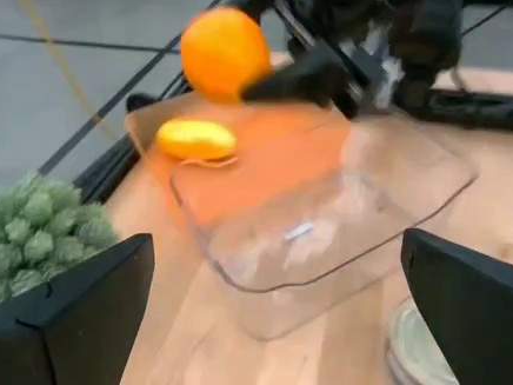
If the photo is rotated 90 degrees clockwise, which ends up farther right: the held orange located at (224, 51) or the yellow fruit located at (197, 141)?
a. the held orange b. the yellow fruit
a.
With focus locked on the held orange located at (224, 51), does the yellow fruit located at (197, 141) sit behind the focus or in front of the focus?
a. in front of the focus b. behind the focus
b.
